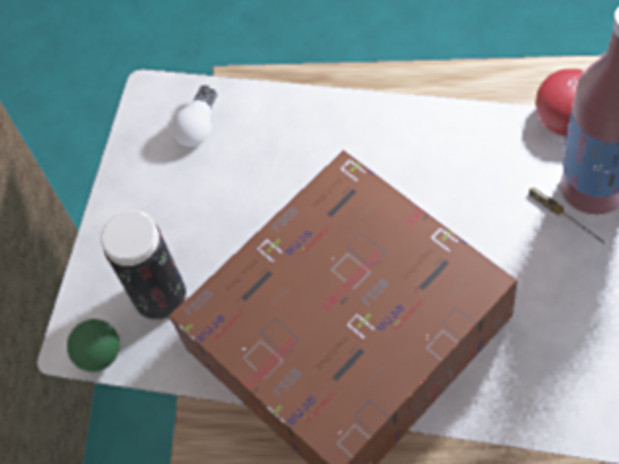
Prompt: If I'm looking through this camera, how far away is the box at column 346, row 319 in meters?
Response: 1.106 meters

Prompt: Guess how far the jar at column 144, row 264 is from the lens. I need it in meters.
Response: 1.113 meters

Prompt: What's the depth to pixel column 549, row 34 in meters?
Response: 2.161 meters

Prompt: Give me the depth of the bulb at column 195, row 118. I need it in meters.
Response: 1.294 meters

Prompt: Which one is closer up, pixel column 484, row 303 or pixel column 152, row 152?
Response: pixel column 484, row 303

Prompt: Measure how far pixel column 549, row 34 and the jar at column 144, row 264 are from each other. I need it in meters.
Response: 1.292 meters

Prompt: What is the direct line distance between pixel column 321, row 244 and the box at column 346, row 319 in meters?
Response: 0.087 meters

